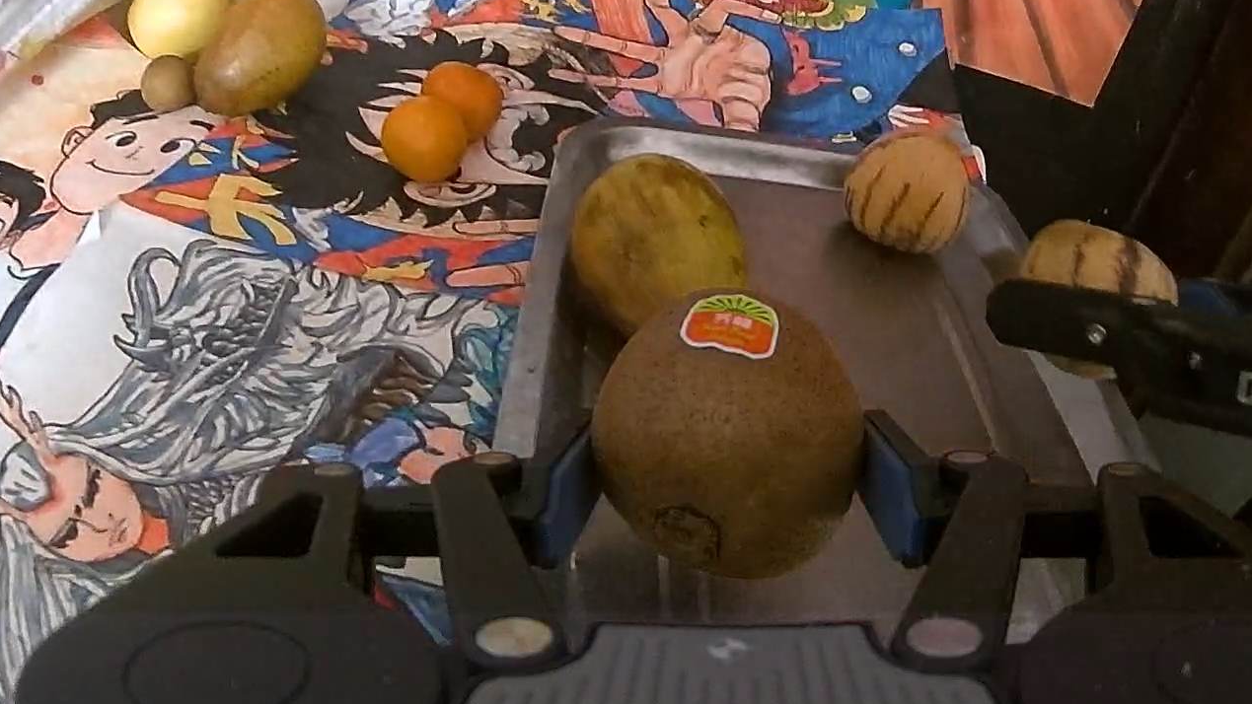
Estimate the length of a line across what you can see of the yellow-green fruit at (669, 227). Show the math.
Actual size ≈ 5.0 cm
Edges: (574, 269), (728, 203)
Size in pixels = √((728 - 574)² + (269 - 203)²) = 168 px
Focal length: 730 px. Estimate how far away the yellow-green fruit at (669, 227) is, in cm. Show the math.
Depth = focal length · actual size / size in pixels = 730 · 5.0 / 168 = 21.7 cm
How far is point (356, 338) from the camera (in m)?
0.20
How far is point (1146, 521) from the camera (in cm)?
8.0
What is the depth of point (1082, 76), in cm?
87.0
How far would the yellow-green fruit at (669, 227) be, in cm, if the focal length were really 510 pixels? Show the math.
Depth = focal length · actual size / size in pixels = 510 · 5.0 / 168 = 15.2 cm
